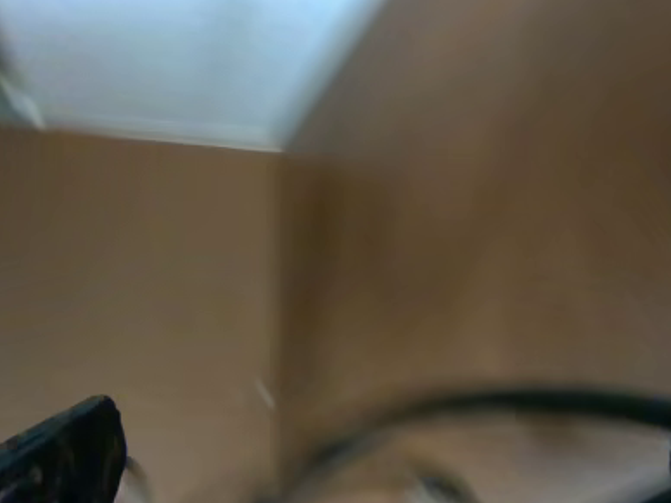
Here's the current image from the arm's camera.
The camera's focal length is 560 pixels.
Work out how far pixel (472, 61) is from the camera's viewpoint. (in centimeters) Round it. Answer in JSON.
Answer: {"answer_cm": 39}
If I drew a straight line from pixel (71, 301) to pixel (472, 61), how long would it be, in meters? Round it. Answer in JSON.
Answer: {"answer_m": 0.69}
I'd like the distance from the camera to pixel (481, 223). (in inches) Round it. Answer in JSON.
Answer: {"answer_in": 15}
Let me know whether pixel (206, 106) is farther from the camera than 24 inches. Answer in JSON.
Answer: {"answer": true}
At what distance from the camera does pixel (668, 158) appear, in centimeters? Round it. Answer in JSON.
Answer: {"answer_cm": 23}
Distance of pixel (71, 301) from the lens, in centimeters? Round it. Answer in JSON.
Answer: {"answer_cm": 85}
